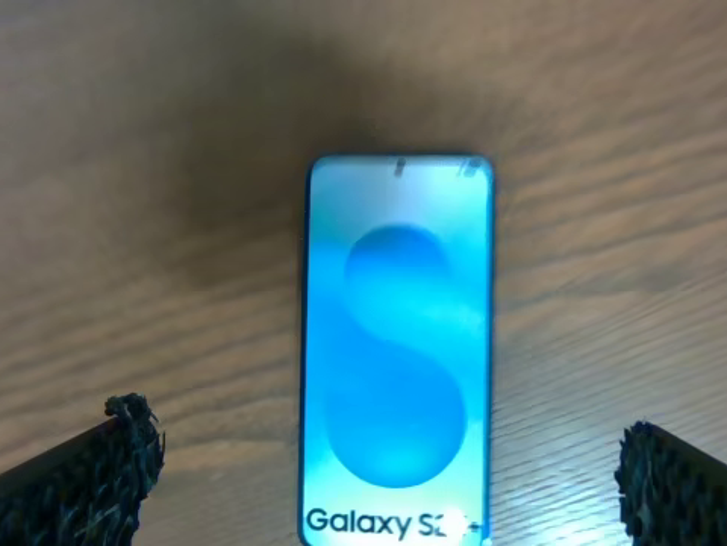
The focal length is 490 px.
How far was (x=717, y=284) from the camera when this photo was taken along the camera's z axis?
0.193 meters

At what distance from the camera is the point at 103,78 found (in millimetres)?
214

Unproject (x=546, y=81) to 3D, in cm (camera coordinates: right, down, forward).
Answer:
(7.6, -8.0, 20.0)

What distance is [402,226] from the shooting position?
0.194 metres

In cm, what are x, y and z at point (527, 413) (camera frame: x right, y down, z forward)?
(6.7, 5.7, 19.7)

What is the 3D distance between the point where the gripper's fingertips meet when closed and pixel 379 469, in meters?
0.106

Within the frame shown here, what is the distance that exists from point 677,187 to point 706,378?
79mm

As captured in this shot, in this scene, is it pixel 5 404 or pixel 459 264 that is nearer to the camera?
pixel 459 264

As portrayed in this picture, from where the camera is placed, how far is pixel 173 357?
20.9 cm

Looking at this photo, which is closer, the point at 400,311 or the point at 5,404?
the point at 400,311

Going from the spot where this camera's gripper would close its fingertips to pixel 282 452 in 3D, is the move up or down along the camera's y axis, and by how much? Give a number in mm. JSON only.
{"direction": "down", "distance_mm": 40}

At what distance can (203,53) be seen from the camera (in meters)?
0.211

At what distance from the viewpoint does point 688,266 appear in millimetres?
194

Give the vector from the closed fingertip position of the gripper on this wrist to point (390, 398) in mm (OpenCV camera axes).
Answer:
(6, 15, 98)

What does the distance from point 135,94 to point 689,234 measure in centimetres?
23.9

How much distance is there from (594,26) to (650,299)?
11.6 centimetres

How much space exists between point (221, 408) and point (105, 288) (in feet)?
0.231

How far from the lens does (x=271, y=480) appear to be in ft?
0.669

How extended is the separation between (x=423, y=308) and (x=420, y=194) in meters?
0.045

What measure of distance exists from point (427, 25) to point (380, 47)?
0.022 meters

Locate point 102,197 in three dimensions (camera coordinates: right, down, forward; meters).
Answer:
(-0.110, -0.032, 0.213)

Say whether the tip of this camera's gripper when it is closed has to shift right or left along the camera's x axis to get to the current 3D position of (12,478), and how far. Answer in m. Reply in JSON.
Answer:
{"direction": "left", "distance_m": 0.053}

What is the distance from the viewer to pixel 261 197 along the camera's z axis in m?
0.208

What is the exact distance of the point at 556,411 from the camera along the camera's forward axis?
19.6 centimetres
